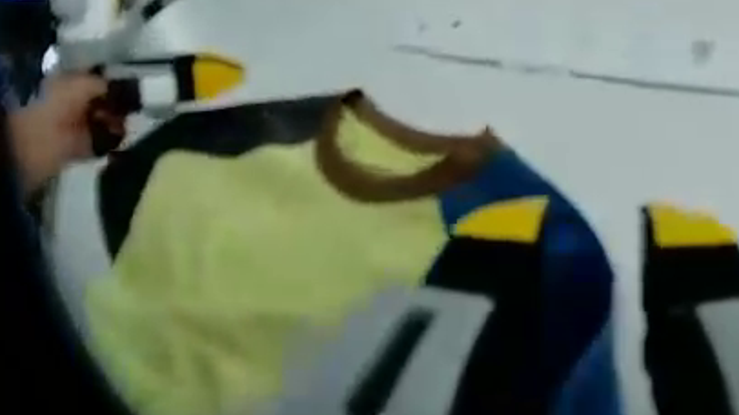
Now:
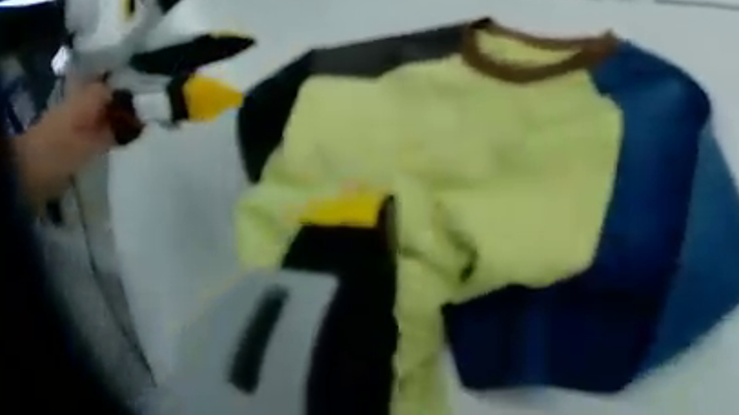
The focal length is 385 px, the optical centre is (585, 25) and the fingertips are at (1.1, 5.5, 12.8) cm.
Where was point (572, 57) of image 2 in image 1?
[432, 167]
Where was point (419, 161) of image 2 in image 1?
[242, 283]
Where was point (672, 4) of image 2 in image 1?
[601, 80]
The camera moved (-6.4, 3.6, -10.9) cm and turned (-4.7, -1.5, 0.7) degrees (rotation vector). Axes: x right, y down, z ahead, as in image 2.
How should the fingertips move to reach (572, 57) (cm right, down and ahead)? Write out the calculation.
Same point in image 1: (432, 167)
Lens distortion: too large to triangulate
Depth ≈ 29.5 cm
Right of the camera = (x - centre x) * depth / focal length = (572 - 585) * 29.5 / 385 = -1.0 cm
Down from the camera = (y - centre y) * depth / focal length = (57 - 25) * 29.5 / 385 = 2.5 cm
From the fingertips = (right, down, depth) - fingertips = (-1.0, 2.5, 29.5) - (1.1, 5.5, 12.8) = (-2.1, -3.0, 16.7) cm
If I closed now, would that point be between the fingertips? no
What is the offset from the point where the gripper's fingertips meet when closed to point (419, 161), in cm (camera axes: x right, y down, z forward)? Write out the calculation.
Same point in image 1: (242, 283)
Lens distortion: too large to triangulate
Depth ≈ 22.4 cm
Right of the camera ≈ -10.9 cm
Down from the camera ≈ 8.9 cm
From the fingertips = (right, down, depth) - fingertips = (-10.9, 8.9, 22.4) - (1.1, 5.5, 12.8) = (-12.0, 3.4, 9.6) cm
If I closed now, would that point be between the fingertips? no
